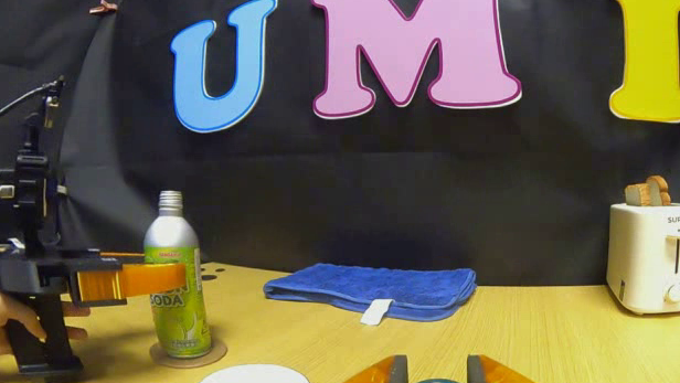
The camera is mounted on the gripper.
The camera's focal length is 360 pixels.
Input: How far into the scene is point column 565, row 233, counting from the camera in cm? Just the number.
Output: 50.5
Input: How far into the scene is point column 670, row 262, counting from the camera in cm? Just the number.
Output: 27.7
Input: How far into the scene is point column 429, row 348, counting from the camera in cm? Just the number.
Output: 36.3
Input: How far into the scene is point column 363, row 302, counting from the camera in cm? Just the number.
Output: 53.4
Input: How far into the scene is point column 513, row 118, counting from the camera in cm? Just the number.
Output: 51.4
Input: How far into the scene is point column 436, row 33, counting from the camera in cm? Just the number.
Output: 54.3
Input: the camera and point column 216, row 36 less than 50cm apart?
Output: Nope
